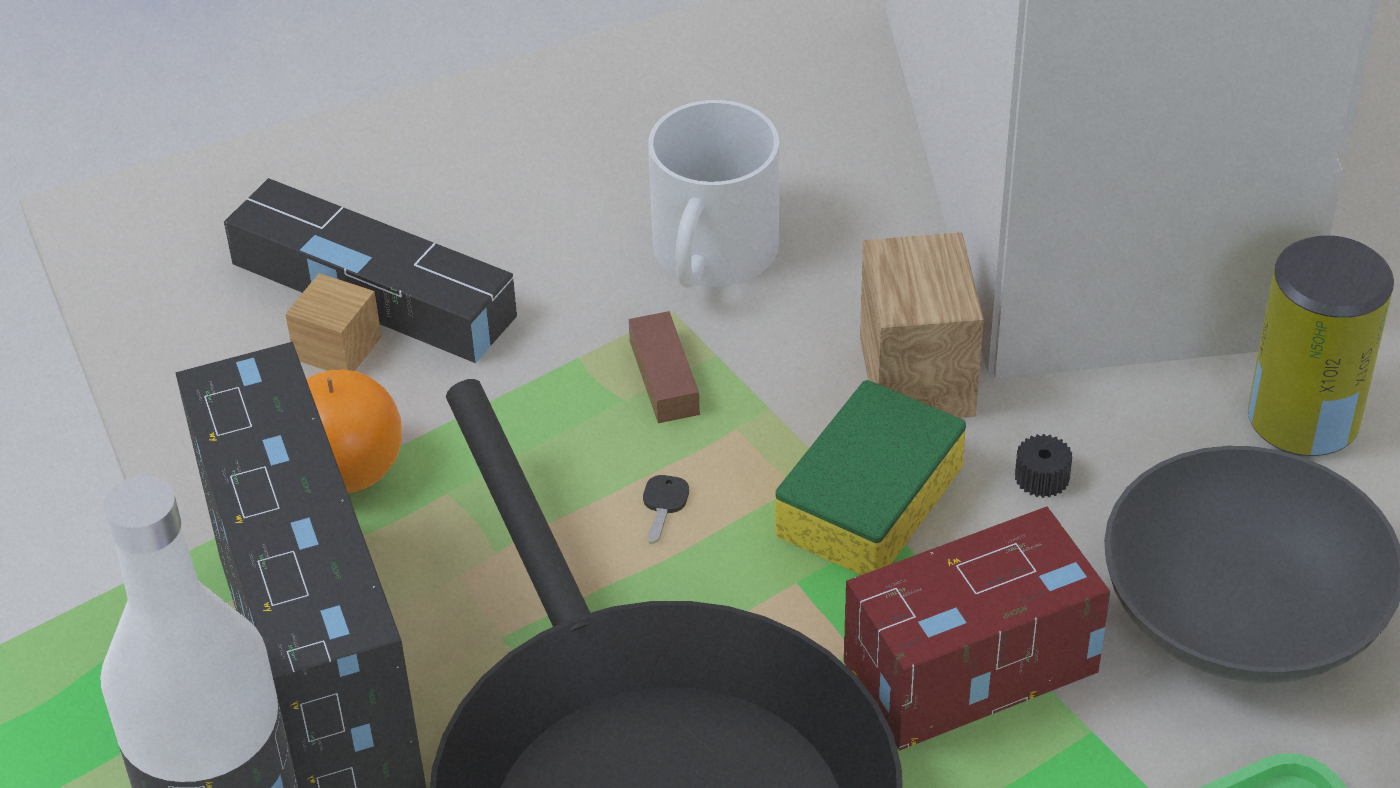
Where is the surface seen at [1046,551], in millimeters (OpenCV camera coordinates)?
(184, 84, 1366)

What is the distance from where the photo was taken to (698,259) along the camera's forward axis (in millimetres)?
1599

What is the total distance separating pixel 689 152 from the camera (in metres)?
1.635

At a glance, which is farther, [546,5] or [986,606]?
[546,5]

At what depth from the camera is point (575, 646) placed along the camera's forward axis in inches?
54.15

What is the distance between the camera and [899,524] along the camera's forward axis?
1438 mm

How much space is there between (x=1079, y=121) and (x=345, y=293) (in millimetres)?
459

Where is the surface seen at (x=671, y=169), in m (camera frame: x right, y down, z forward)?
(-0.018, -0.143, 1.634)

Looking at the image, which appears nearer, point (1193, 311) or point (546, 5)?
point (1193, 311)

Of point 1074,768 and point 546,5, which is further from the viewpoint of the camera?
point 546,5

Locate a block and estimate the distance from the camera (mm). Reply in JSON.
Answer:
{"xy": [664, 367], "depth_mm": 1540}

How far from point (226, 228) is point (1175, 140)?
23.39 inches

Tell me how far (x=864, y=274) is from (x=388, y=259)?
29.6 centimetres

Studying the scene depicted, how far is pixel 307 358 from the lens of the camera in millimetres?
1573

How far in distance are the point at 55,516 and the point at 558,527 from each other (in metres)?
1.289

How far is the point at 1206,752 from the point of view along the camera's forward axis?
1.361 meters

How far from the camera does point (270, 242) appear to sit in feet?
5.257

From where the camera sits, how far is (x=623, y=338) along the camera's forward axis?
1.586 meters
